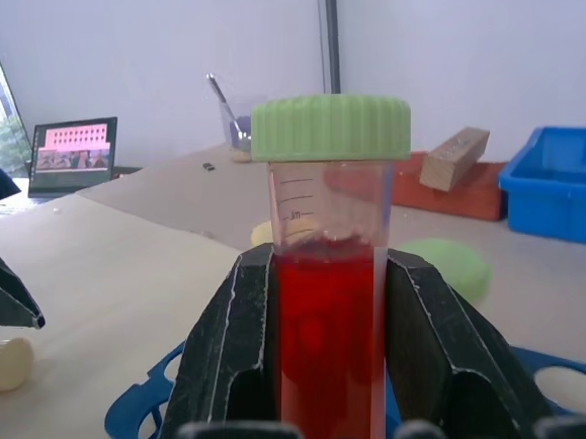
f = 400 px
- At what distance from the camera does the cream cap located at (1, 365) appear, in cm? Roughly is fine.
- Roughly 26 centimeters.
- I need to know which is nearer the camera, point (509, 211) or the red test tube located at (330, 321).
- The red test tube located at (330, 321) is nearer the lens.
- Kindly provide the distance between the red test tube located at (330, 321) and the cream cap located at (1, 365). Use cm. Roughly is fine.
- About 27 centimeters.
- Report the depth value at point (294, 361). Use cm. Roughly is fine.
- Maybe 9 centimeters.
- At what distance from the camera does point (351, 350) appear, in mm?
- Approximately 84 millimeters.
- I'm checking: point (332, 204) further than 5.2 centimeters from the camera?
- yes
